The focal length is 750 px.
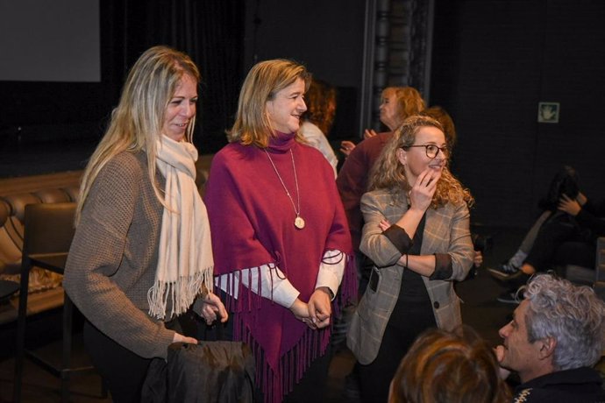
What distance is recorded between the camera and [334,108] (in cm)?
425

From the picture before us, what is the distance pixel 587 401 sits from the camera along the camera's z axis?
163 centimetres

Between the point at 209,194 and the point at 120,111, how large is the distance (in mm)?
507

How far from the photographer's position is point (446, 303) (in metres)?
2.45

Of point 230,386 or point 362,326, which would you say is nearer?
point 230,386

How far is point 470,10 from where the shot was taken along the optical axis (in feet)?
25.6

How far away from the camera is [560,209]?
515 centimetres

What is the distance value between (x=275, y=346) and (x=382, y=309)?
0.36 meters

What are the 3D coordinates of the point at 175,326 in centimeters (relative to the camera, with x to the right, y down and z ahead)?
(-36, 35, 212)

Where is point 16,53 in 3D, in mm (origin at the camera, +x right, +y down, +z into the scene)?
(-2445, -1262, 6414)

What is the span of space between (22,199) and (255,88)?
2.34 m

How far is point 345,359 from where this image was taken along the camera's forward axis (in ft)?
13.3

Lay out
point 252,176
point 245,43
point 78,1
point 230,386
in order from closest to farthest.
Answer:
point 230,386, point 252,176, point 78,1, point 245,43

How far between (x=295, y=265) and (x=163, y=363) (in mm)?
613

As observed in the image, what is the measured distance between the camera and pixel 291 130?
2344 millimetres

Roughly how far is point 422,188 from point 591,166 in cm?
570

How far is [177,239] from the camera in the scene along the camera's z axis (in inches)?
77.1

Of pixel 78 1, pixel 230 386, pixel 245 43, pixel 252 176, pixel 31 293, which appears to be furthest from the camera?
pixel 245 43

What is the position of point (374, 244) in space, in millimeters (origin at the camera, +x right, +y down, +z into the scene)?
(229, 137, 2377)

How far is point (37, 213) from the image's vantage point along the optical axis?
324cm

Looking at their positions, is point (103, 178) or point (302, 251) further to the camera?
point (302, 251)

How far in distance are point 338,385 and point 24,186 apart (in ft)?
7.26

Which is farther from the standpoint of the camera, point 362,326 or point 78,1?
point 78,1
